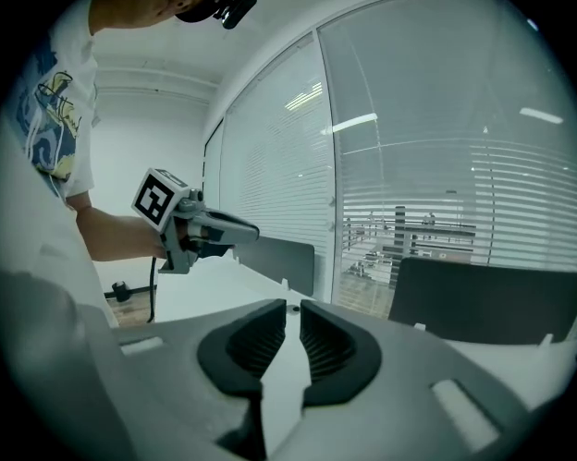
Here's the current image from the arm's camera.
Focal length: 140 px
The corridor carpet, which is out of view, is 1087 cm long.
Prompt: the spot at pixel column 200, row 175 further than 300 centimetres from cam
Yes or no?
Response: No.

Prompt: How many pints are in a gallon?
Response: There are 8 pints in a gallon.

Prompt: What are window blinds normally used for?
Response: Controlling light and privacy

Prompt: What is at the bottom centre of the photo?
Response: It is a pair of black, ridged gripper fingers.

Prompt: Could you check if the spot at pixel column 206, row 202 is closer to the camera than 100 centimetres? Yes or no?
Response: No.

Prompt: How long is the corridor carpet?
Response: 1087 cm

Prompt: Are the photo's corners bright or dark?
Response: Dark, almost black

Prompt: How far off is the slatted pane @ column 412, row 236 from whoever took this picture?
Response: 32.8 centimetres.

